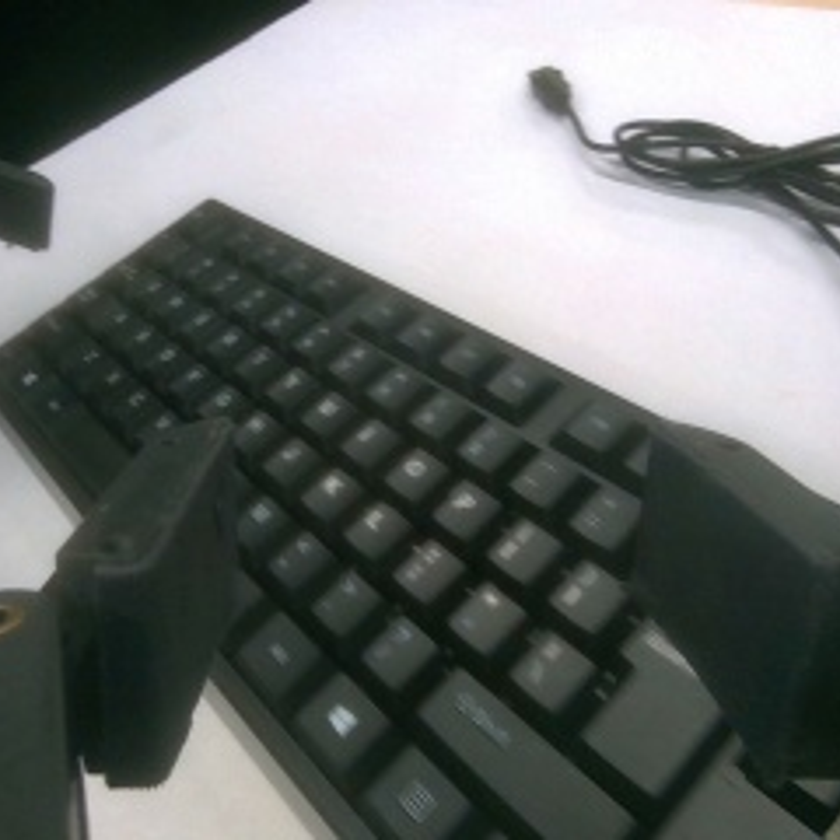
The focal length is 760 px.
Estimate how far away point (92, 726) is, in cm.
6.8
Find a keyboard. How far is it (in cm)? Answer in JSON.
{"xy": [460, 687], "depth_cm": 16.5}
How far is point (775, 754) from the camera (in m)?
0.07
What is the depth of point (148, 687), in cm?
6.8
